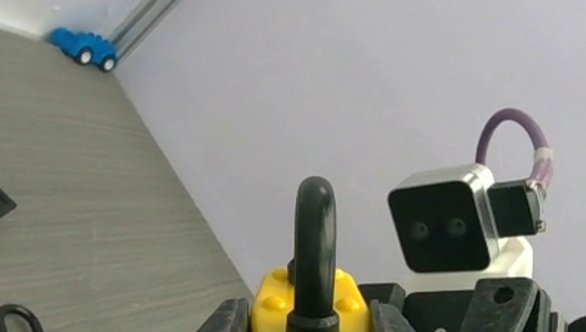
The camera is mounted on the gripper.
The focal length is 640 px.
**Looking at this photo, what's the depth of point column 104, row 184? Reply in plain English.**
Point column 104, row 184 appears at a camera distance of 78.5 centimetres.

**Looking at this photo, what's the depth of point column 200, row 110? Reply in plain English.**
Point column 200, row 110 appears at a camera distance of 98.2 centimetres.

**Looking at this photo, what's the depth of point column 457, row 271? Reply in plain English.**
Point column 457, row 271 appears at a camera distance of 27.5 centimetres.

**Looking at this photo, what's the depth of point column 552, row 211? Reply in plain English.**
Point column 552, row 211 appears at a camera distance of 76.6 centimetres.

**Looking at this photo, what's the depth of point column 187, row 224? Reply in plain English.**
Point column 187, row 224 appears at a camera distance of 87.6 centimetres.

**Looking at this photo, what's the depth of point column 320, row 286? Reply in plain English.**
Point column 320, row 286 appears at a camera distance of 11.8 centimetres.

